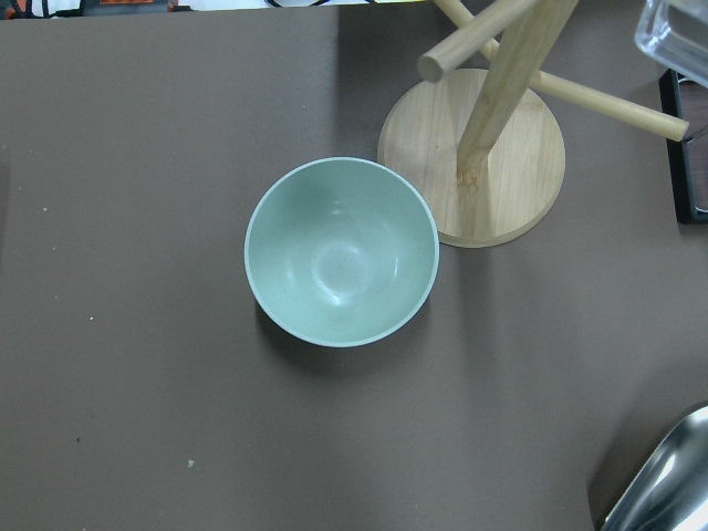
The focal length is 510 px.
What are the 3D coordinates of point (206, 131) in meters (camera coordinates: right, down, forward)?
(-0.126, -0.112, 0.433)

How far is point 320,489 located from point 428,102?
1.034 feet

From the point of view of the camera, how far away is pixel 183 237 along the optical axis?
0.416 metres

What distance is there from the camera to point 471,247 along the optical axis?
405mm

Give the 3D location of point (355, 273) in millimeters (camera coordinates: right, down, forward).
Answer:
(0, 8, 398)

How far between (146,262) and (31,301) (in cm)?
9.7

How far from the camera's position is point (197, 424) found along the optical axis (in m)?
0.389

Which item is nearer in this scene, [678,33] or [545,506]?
[678,33]

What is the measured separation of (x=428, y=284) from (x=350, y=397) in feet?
0.366

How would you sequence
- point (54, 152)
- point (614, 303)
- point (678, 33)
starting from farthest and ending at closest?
point (54, 152)
point (614, 303)
point (678, 33)

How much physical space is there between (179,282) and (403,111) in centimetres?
22.9

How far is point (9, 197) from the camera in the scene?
1.401ft

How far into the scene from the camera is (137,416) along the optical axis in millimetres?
391

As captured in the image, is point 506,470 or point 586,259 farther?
point 586,259

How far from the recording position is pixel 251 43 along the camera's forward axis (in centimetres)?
44.7

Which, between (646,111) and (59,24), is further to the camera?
(59,24)

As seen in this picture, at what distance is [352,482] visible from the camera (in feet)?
1.239

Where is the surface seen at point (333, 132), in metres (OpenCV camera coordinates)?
(-0.018, -0.111, 0.429)

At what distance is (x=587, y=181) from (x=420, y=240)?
0.158 metres

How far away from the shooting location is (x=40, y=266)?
16.35 inches

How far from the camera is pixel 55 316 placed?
407mm

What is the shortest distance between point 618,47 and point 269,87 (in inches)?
11.86

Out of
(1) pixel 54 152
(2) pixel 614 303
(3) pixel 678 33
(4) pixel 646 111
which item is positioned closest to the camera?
(3) pixel 678 33
